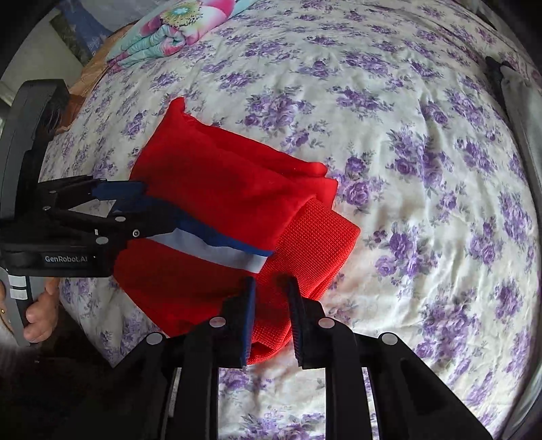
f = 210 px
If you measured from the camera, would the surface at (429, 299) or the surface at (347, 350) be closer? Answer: The surface at (347, 350).
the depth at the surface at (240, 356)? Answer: Approximately 6.4 centimetres.
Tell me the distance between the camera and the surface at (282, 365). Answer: Approximately 13.2 centimetres.
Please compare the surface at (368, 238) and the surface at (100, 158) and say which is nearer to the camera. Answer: The surface at (368, 238).
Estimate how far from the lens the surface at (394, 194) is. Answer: Approximately 15.0 centimetres.
